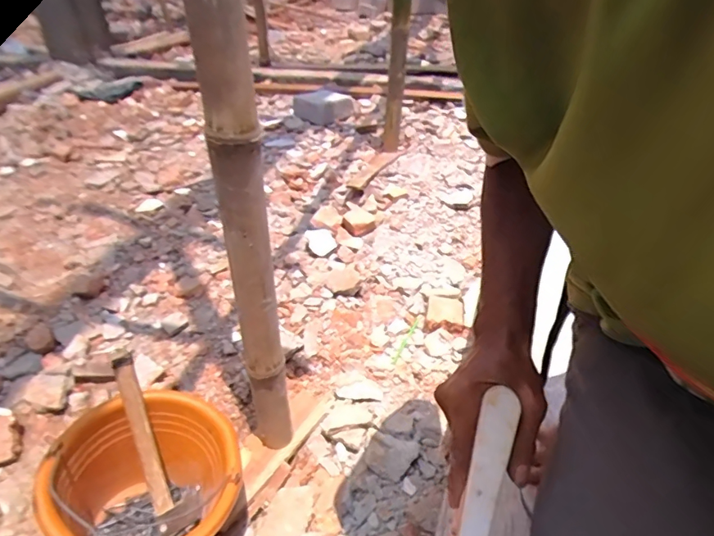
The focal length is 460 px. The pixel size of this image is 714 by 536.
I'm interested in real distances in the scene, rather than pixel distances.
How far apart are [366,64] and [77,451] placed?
2591 millimetres

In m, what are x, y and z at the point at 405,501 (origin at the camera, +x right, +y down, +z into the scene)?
(0.079, 0.383, 0.768)

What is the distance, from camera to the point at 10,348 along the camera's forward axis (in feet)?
3.29

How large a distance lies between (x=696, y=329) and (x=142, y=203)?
1.55 meters

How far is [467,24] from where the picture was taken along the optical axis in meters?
0.26

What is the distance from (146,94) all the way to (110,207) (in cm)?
125.2

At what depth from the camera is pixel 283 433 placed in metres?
0.83

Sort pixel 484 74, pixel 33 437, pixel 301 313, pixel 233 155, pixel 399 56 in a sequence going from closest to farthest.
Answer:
pixel 484 74 < pixel 233 155 < pixel 33 437 < pixel 301 313 < pixel 399 56

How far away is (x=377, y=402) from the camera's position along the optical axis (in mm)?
908

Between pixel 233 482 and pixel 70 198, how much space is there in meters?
1.38

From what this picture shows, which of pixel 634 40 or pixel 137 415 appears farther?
pixel 137 415

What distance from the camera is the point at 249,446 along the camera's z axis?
32.97 inches

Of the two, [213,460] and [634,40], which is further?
[213,460]

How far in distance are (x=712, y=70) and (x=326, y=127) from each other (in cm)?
191.7

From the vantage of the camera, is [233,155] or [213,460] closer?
[233,155]

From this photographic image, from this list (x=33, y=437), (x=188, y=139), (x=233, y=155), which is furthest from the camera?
(x=188, y=139)

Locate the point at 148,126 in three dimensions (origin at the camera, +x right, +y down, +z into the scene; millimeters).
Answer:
(-976, -662, 2098)

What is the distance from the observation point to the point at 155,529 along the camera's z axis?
2.183 ft

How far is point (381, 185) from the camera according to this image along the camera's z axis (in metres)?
1.59

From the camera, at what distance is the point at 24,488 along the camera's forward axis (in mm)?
767

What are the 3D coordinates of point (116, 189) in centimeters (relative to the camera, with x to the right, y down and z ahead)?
(-85.3, -27.8, 158.1)

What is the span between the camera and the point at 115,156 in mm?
1880

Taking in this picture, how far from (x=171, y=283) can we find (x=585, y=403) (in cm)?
105.6
